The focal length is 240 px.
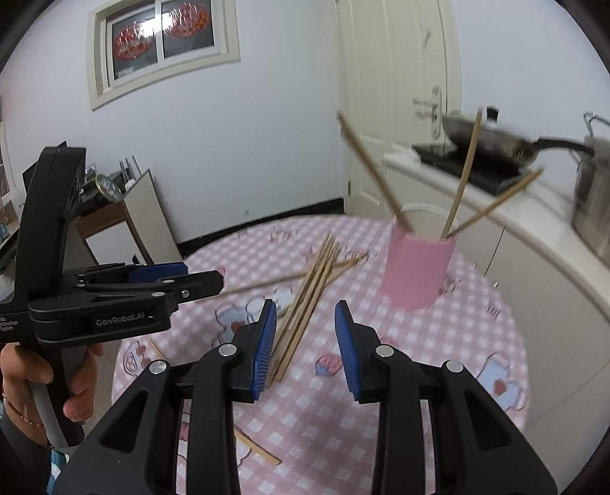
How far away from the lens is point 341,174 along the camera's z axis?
1.815 meters

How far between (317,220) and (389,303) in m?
0.243

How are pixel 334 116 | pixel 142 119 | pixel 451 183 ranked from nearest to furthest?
1. pixel 451 183
2. pixel 142 119
3. pixel 334 116

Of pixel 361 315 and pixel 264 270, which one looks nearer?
pixel 361 315

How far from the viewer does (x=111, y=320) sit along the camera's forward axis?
81 millimetres

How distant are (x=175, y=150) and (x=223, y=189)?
0.439 meters

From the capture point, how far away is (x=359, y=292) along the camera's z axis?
1.020 ft

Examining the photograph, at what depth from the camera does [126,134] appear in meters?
1.058

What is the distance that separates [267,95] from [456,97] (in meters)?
1.140

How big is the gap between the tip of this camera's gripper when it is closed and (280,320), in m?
0.169

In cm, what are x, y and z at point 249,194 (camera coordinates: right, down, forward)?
(-39.4, -39.1, 163.4)

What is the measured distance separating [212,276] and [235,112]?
1494 millimetres

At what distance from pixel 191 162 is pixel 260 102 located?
1.976ft

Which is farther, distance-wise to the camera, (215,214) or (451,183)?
(215,214)

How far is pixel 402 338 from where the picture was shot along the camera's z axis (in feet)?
0.799

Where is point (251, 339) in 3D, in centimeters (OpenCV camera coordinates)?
(-2.0, 3.5, 8.3)

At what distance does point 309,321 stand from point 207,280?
15.9cm

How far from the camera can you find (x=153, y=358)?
0.773 ft

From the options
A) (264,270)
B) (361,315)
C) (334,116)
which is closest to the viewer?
(361,315)

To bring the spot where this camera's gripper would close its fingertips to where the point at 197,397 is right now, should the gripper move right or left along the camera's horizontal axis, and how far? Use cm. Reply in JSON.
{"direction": "left", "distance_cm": 3.0}

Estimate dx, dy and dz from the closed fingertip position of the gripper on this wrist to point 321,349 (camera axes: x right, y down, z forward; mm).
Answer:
(19, 77, 118)

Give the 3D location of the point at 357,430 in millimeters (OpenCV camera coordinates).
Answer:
(49, 169, 166)

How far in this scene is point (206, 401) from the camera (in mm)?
48

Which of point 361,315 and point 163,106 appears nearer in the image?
point 361,315

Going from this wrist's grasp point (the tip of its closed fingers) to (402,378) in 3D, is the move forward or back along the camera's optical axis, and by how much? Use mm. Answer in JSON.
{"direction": "back", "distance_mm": 69}

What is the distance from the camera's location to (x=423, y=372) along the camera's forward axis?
64 millimetres

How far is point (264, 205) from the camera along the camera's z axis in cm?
172.3
